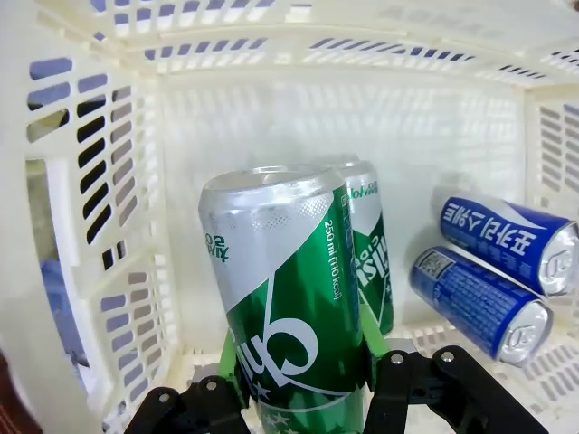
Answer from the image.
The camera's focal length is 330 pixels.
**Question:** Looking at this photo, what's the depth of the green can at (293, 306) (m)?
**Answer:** 0.099 meters or so.

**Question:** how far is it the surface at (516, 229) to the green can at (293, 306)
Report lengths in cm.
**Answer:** About 17.4 centimeters apart.

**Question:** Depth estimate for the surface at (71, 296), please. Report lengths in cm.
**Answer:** I'd estimate 11.8 centimeters.

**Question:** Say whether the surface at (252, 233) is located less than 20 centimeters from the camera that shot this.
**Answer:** Yes

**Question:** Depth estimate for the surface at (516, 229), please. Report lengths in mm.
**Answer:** Close to 185 millimeters.

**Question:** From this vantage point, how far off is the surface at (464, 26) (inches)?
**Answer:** 5.2 inches or so.

